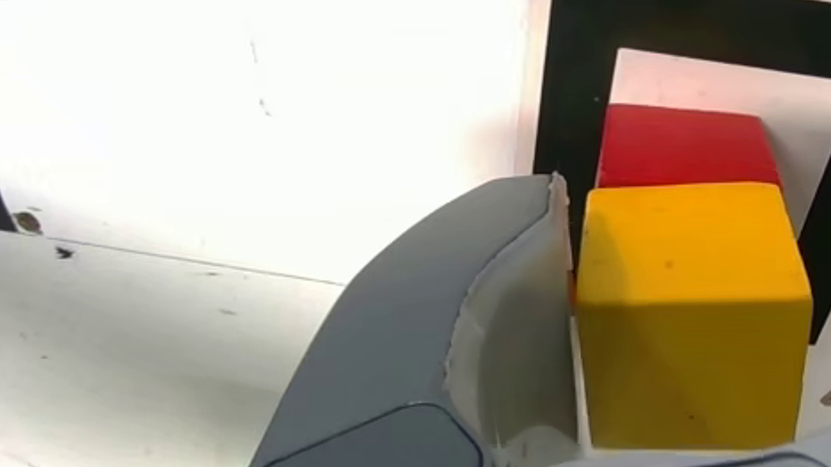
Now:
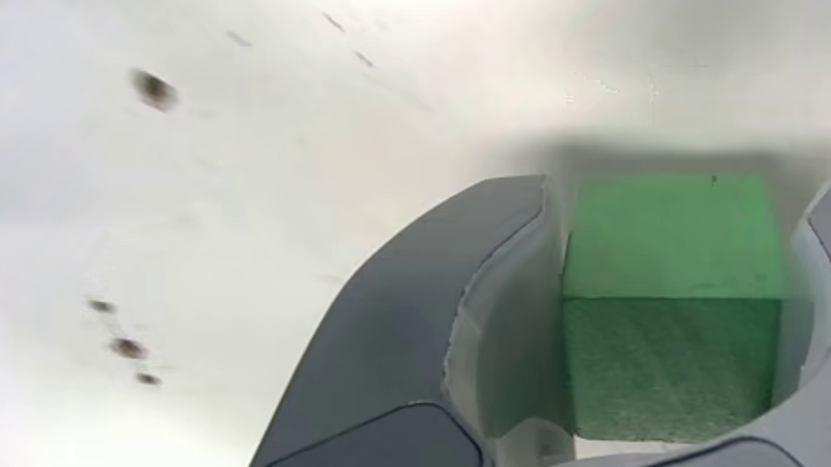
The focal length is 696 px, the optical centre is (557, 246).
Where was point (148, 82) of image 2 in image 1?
out of view
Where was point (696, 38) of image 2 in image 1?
[257, 399]
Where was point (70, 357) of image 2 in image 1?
out of view
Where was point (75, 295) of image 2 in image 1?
out of view
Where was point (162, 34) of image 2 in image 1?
out of view
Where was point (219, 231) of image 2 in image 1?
out of view
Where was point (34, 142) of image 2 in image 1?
out of view
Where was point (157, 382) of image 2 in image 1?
out of view
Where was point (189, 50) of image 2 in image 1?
out of view
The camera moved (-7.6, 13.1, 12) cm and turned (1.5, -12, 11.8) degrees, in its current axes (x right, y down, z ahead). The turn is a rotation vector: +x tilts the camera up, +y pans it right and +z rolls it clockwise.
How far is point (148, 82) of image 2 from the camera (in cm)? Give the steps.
In image 1: out of view, so can't triangulate
Depth ~ 19.0 cm
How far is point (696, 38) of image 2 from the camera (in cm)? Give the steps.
In image 1: (257, 399)
Lens distortion: small
With the camera's turn undone = (257, 399) rotated by (-1.5, 12, -11.8) degrees = (452, 449)
Shift in y = 449 - 38 = 411 px
Pixels from centre = 449 - 246 = 203 px
Depth = (focal length * move down - pixels from centre * move ahead) / shift = (696 * 13.1 - 203 * 12) / 411 = (9117.6 - 2436) / 411 = 6681.6 / 411 = 16.3 cm
